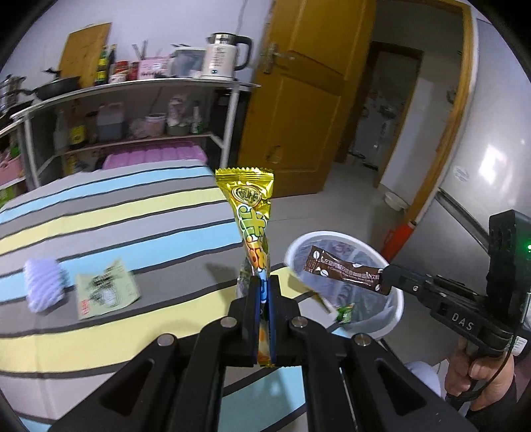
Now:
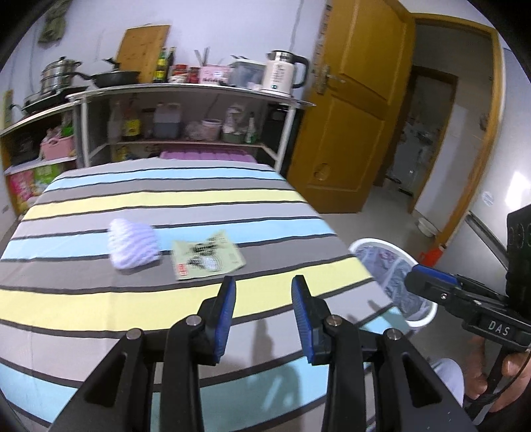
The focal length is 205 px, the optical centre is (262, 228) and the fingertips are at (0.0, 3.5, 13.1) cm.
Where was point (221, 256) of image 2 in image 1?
[119, 288]
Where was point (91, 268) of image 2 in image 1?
[22, 310]
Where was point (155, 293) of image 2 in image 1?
[64, 334]
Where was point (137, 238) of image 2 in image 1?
[40, 281]
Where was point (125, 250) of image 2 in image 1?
[32, 294]
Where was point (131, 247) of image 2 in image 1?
[36, 291]
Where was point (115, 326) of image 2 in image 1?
[42, 368]
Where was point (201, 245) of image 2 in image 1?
[98, 278]
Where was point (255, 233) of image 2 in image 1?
[161, 252]
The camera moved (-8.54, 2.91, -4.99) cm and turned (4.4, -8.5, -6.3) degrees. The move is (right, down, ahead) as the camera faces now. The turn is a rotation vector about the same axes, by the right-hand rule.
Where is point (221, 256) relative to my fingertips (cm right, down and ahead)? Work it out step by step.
Match in image 1: (119, 288)
Lens distortion: too large to triangulate
Depth by eye: about 24.2 cm
Right of the camera: about -5.0 cm
Down from the camera: about 3.4 cm
From the fingertips = (right, down, depth) - fingertips = (-5.0, 3.4, 24.2) - (0.0, 3.5, 13.1) = (-5.0, -0.1, 11.1) cm
Between the fingers? no
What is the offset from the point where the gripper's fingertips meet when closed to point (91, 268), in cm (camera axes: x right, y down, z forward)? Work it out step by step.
Match in image 1: (22, 310)
Lens distortion: too large to triangulate
Depth by eye: about 17.3 cm
Right of the camera: about -20.1 cm
Down from the camera: about 4.7 cm
From the fingertips = (right, down, depth) - fingertips = (-20.1, 4.7, 17.3) - (0.0, 3.5, 13.1) = (-20.1, 1.2, 4.2) cm
Between the fingers? no
